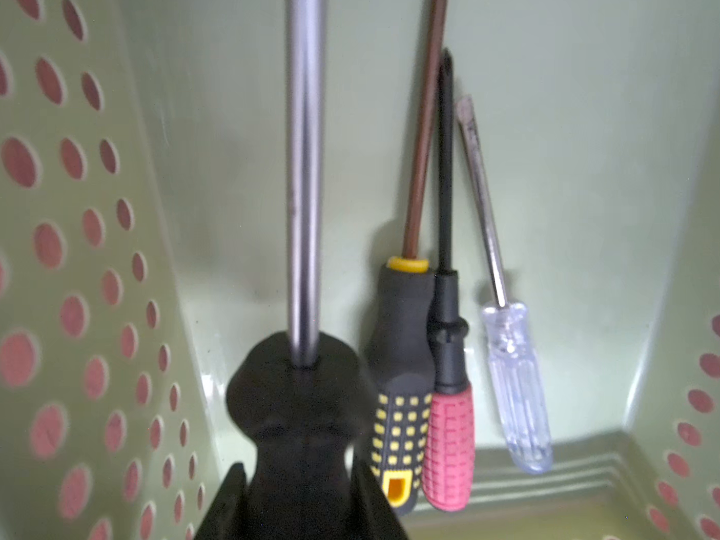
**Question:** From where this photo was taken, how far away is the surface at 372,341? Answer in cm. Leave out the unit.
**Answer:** 13

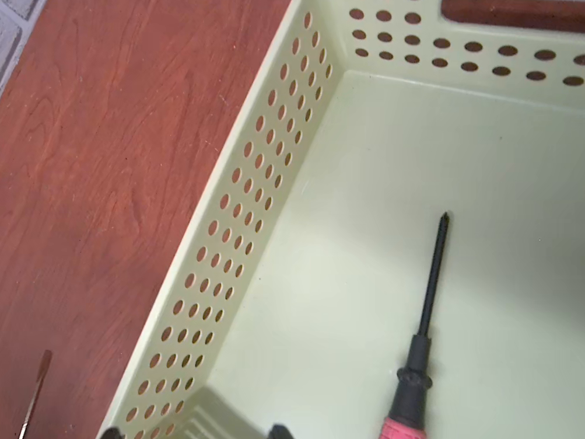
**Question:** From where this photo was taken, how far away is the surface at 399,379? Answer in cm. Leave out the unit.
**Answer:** 23

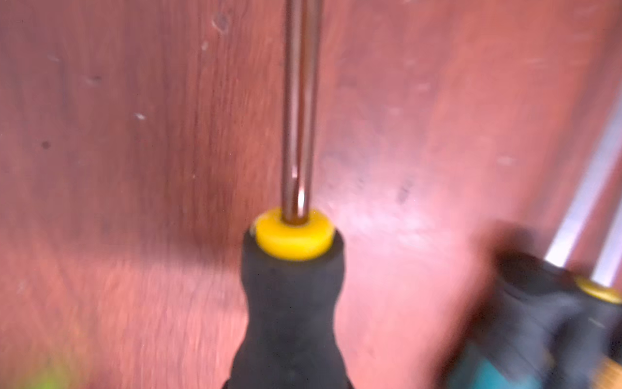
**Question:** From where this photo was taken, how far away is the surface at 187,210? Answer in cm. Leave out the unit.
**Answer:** 12

